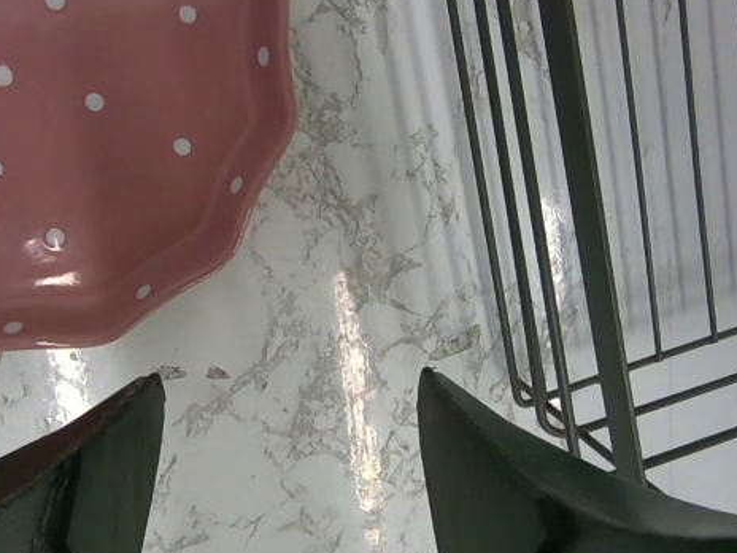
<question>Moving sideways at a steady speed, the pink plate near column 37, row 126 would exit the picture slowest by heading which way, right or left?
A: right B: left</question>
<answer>A</answer>
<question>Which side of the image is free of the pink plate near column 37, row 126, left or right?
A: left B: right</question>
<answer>B</answer>
